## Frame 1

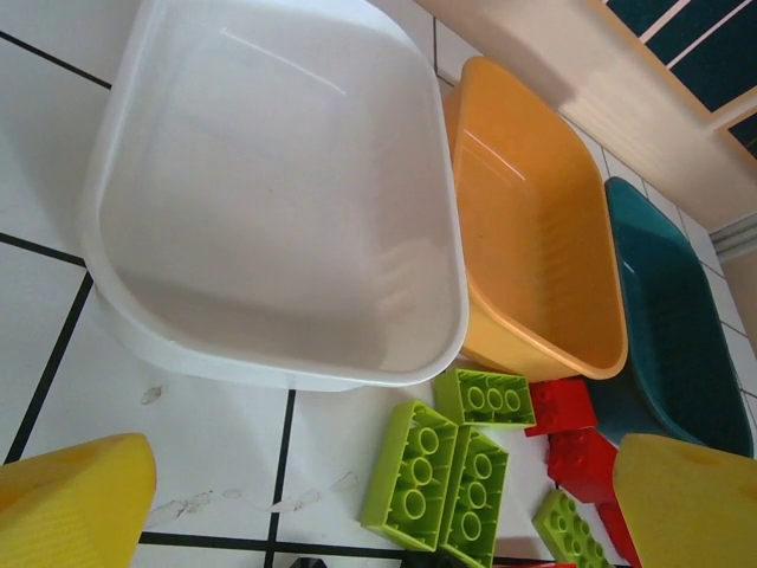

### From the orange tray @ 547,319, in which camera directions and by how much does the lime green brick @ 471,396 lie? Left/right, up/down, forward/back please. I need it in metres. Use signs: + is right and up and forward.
[-0.078, -0.039, -0.089]

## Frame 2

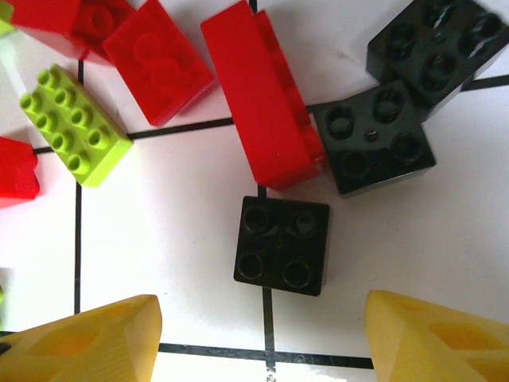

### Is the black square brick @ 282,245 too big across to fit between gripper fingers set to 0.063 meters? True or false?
False

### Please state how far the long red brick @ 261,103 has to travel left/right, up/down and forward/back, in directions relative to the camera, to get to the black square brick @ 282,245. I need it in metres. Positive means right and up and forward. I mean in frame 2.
[0.008, -0.048, 0.006]

